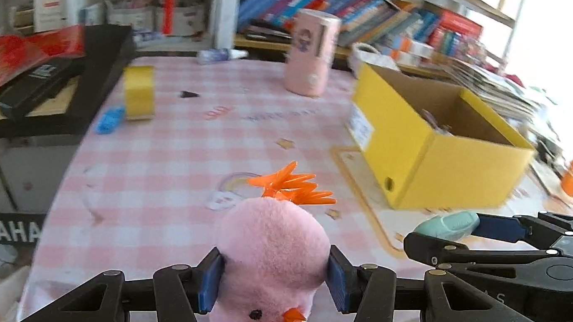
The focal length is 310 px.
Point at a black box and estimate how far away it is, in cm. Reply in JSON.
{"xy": [38, 86], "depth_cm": 39.1}
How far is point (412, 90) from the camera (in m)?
0.50
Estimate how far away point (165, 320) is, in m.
0.07
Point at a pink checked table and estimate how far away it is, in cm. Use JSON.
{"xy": [192, 148], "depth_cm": 40.9}
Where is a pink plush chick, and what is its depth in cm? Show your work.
Location: (271, 257)
Endpoints: (217, 244), (328, 257)
Size in the image = sqrt((328 - 217)^2 + (257 - 244)^2) = 112 px
Physical size ≈ 4.7 cm
Distance = focal length * physical size / size in the image = 310 * 4.7 / 112 = 13.0 cm
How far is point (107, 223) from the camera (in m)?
0.29
